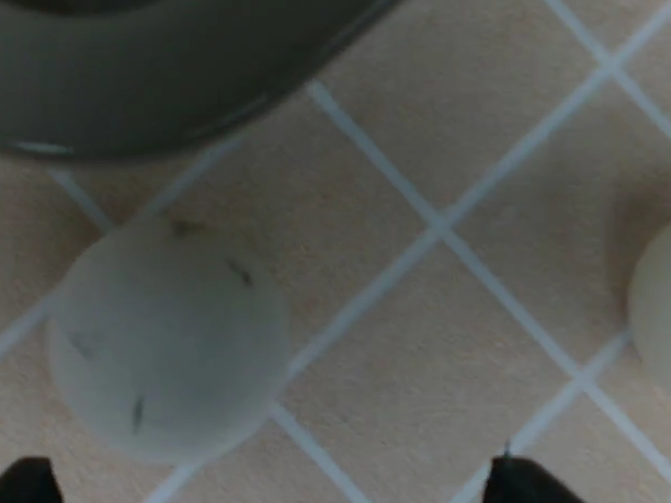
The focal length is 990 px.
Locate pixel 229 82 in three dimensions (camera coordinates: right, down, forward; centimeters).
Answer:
(-1.1, -1.7, 10.0)

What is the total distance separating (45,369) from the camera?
0.585 ft

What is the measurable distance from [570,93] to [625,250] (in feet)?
0.109

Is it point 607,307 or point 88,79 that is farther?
point 607,307

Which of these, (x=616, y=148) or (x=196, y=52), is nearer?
(x=196, y=52)

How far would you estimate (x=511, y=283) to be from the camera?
19.7 centimetres

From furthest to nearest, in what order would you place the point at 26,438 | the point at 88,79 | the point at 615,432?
the point at 615,432, the point at 26,438, the point at 88,79

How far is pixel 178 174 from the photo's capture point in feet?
0.614

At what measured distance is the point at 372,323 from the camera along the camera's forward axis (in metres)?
0.191

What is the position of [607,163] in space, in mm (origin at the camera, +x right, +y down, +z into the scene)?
(54, -17, 204)

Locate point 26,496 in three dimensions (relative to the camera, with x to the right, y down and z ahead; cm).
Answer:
(-3.2, 2.5, 9.9)

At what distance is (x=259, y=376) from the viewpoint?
6.17 inches

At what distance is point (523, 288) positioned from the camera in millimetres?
198

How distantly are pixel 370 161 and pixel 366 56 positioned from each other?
0.069 ft

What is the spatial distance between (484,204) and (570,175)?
0.019 meters

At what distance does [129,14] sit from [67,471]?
10.5 cm

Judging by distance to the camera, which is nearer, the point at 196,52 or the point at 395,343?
the point at 196,52

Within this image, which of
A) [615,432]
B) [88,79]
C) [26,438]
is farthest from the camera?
[615,432]

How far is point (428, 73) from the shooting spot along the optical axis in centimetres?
19.9

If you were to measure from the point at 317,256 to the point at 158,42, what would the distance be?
0.095 metres

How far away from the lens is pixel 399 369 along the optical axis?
191 millimetres

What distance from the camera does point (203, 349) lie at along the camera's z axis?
5.92 inches

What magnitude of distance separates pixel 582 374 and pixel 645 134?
0.050m
